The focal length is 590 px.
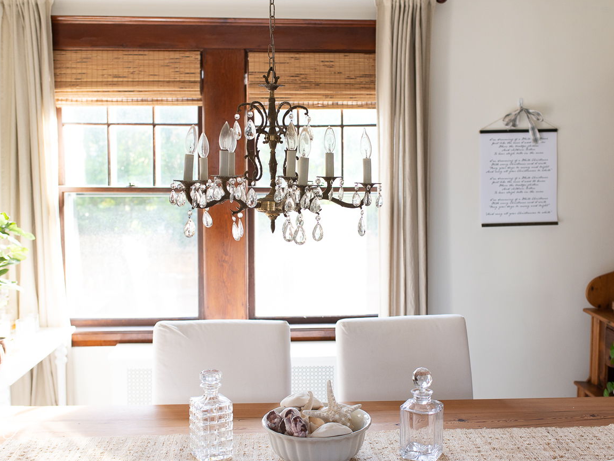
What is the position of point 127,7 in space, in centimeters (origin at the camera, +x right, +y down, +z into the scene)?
(-91, -112, 299)

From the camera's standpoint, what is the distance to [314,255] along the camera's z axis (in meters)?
3.23

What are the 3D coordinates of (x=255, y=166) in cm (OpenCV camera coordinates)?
(-13, -16, 145)

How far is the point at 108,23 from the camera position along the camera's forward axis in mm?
2986

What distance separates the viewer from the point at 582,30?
3022 millimetres

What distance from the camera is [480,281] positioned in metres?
3.11

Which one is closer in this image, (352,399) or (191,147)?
(191,147)

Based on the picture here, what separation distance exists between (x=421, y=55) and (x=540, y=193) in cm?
96

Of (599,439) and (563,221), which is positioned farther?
(563,221)

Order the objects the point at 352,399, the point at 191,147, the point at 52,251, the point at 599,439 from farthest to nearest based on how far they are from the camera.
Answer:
1. the point at 52,251
2. the point at 352,399
3. the point at 599,439
4. the point at 191,147

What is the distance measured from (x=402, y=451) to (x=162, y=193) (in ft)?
6.63

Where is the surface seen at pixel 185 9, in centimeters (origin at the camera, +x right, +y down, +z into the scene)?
(-61, -112, 299)

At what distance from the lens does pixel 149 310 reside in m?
3.22

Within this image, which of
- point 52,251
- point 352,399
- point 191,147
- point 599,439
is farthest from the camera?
point 52,251

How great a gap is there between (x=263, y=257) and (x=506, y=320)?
4.46 ft

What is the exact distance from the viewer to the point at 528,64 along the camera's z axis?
3.03m

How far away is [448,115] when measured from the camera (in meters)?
3.03

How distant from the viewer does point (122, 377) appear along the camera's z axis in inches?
118

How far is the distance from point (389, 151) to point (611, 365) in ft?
4.91

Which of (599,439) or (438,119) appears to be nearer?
(599,439)

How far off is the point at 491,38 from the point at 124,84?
190 cm

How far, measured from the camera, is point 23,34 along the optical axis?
2.90 meters

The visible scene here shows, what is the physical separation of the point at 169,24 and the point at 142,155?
69 cm
